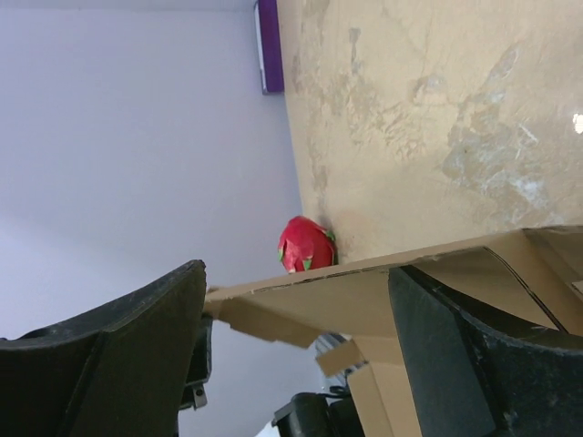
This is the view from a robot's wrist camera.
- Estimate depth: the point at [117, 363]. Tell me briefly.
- 7.7 centimeters.
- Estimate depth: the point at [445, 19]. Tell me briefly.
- 29.4 centimeters.
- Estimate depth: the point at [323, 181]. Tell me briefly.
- 63.2 centimeters.
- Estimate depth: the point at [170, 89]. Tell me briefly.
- 75.7 centimeters.
